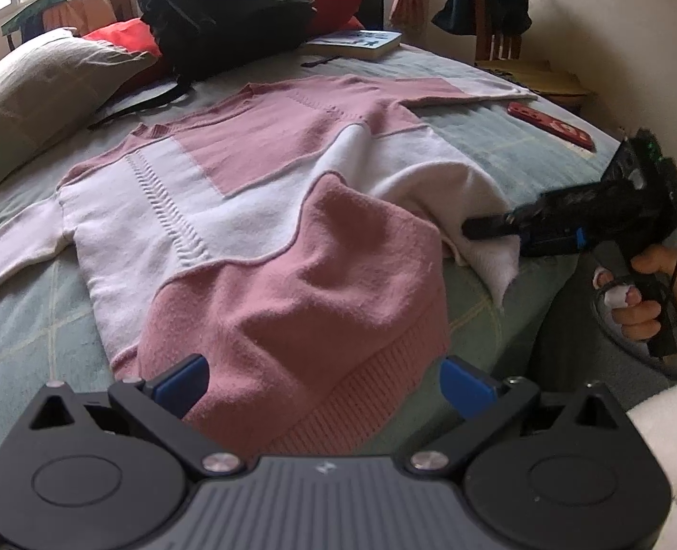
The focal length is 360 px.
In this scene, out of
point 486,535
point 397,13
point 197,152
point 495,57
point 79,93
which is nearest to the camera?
point 486,535

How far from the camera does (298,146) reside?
13.76 inches

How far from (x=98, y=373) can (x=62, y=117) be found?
585 mm

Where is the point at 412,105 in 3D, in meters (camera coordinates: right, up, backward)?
(0.109, 0.243, -0.463)

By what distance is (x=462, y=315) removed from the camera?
9.79 inches

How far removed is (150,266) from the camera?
0.815 feet

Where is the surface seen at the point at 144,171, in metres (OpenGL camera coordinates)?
(-0.222, 0.120, -0.351)

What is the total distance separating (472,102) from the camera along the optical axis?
1.715ft

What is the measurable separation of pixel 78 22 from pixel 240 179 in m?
1.752

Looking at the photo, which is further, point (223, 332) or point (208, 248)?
point (208, 248)

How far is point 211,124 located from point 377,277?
1.185ft

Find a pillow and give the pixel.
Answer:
(39, 92)

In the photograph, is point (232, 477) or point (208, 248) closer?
point (232, 477)

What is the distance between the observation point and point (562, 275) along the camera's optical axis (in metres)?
0.319

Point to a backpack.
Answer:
(220, 6)

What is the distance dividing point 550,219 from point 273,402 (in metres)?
0.232

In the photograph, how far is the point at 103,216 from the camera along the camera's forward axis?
11.71 inches

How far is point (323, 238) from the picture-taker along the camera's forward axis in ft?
0.732

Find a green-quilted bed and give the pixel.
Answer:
(20, 335)

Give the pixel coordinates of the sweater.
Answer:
[244,220]

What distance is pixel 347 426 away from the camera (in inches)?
7.00
